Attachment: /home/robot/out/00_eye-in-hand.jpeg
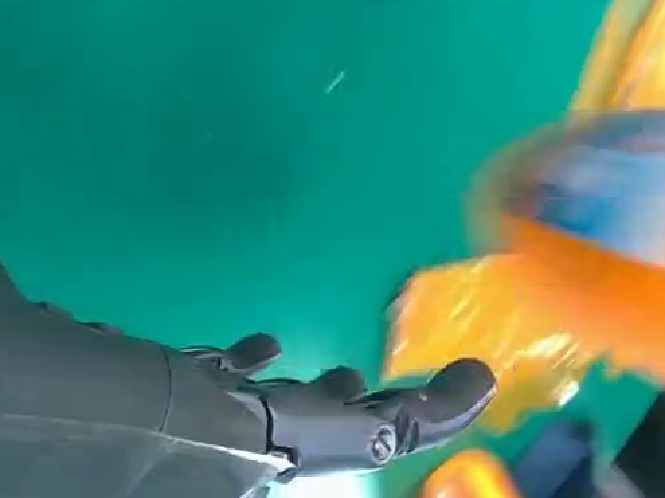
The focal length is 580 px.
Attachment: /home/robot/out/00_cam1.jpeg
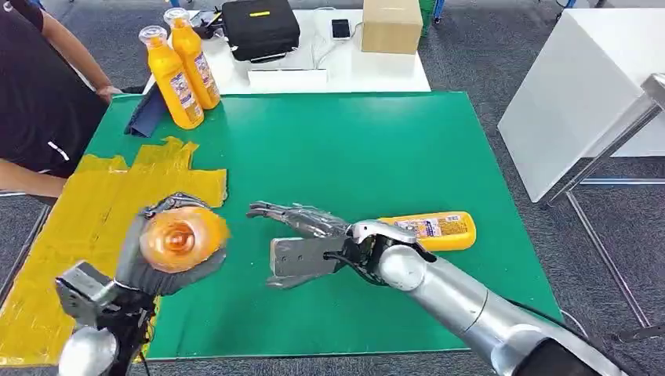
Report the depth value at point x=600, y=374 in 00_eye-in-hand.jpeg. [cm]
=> 68.6 cm.
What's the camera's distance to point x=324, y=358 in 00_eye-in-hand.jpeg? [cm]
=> 51.5 cm.
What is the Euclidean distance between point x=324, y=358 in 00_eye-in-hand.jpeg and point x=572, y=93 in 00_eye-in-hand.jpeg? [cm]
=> 29.5 cm.
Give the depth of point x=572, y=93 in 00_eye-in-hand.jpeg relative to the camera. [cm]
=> 41.6 cm.
